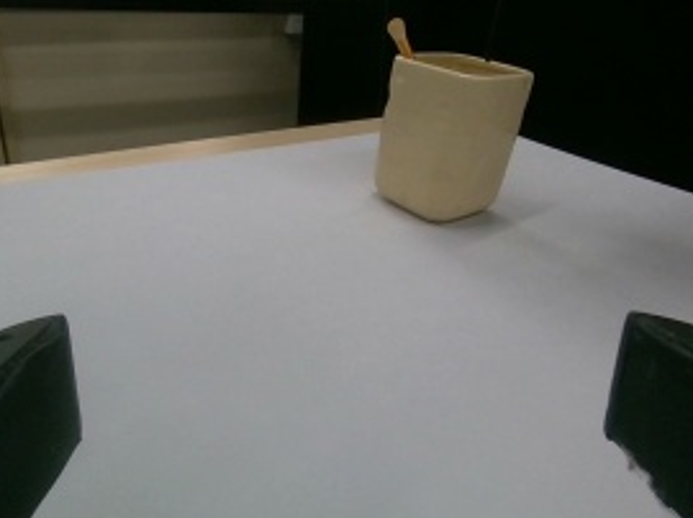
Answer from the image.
the beige cup width, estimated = 4 inches
viewer distance to the beige cup = 15 inches
